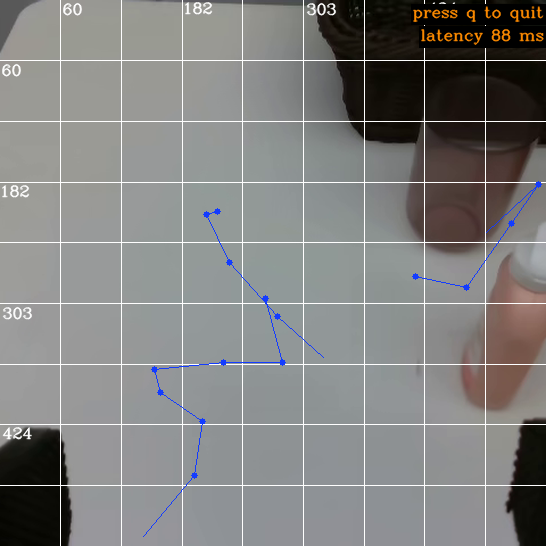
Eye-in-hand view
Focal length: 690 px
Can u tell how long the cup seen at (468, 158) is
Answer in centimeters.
11.2 centimetres
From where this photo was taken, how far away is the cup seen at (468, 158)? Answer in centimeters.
39.4 centimetres
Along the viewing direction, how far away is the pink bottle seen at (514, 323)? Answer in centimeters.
33.6 centimetres
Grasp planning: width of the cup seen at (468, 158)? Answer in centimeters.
6.2 centimetres
